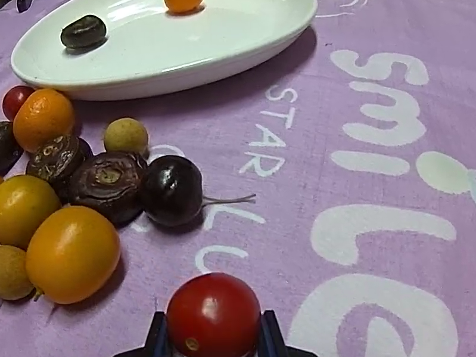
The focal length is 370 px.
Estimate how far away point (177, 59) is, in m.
0.246
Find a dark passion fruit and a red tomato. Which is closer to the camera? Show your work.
Dark passion fruit: pixel (107, 183), depth ≈ 16.1 cm
Red tomato: pixel (213, 315), depth ≈ 10.4 cm
Compare the depths: 10.4 < 16.1
Answer: red tomato
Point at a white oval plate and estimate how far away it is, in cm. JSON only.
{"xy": [256, 11], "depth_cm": 28.5}
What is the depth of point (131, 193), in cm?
15.8
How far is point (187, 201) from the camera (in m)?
0.148
